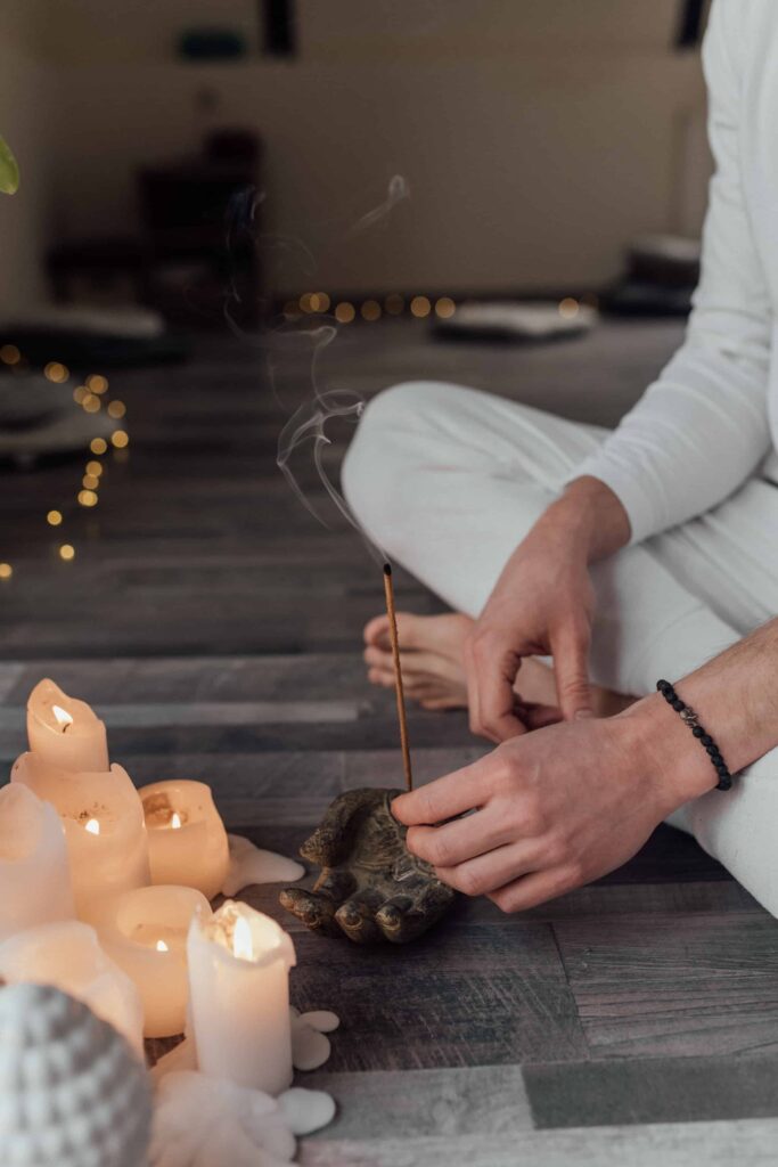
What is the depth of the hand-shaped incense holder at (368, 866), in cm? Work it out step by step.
Endpoints: (280, 896), (455, 896)
True size ≈ 14.8 cm
Size in pixels = 455 - 280 = 175 px
Focal length ≈ 1180 px
Depth = focal length * true size / size in pixels = 1180 * 14.8 / 175 = 99.8 cm
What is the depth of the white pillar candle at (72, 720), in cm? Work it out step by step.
Endpoints: (53, 681), (53, 766)
True size ≈ 7.4 cm
Size in pixels = 766 - 681 = 85 px
Depth = focal length * true size / size in pixels = 1180 * 7.4 / 85 = 102.7 cm
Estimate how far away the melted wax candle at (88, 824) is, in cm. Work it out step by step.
Endpoints: (28, 752), (103, 901)
True size ≈ 13.2 cm
Size in pixels = sqrt((103 - 28)^2 + (901 - 752)^2) = 167 px
Depth = focal length * true size / size in pixels = 1180 * 13.2 / 167 = 93.3 cm
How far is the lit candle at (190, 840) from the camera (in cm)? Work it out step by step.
Endpoints: (192, 780), (207, 900)
True size ≈ 10.4 cm
Size in pixels = sqrt((207 - 192)^2 + (900 - 780)^2) = 121 px
Depth = focal length * true size / size in pixels = 1180 * 10.4 / 121 = 101.4 cm
